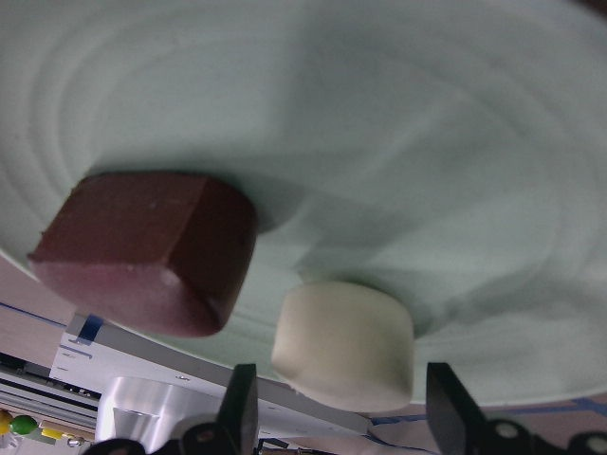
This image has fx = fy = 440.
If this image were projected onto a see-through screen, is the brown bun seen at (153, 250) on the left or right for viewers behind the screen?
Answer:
Right.
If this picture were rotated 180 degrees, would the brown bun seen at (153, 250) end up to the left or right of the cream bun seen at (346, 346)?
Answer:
Right.
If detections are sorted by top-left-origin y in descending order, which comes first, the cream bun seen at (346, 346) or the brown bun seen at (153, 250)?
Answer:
The cream bun.
